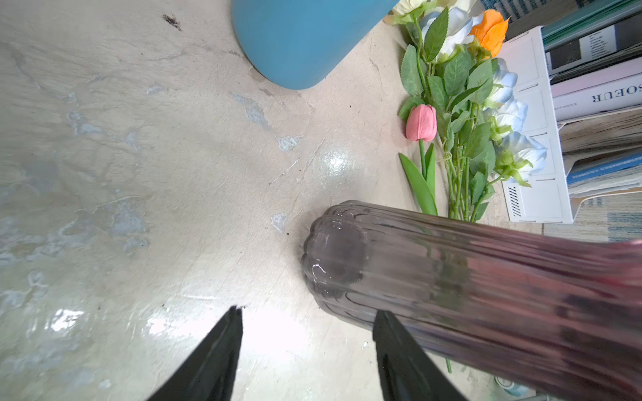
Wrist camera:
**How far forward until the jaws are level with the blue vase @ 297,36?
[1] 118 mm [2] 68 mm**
1

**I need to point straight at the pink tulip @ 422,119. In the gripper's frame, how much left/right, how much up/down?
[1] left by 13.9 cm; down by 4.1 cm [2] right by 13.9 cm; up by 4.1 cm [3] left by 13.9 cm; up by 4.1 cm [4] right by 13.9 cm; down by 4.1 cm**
2

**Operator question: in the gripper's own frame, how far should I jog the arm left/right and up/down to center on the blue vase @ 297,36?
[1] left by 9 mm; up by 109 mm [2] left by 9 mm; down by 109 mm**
1

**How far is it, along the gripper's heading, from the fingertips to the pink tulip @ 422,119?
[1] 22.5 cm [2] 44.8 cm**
1

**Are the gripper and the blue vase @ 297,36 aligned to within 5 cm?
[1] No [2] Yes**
1

